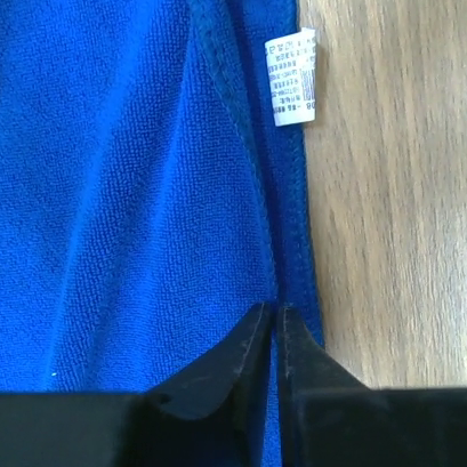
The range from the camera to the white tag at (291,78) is 13 cm.
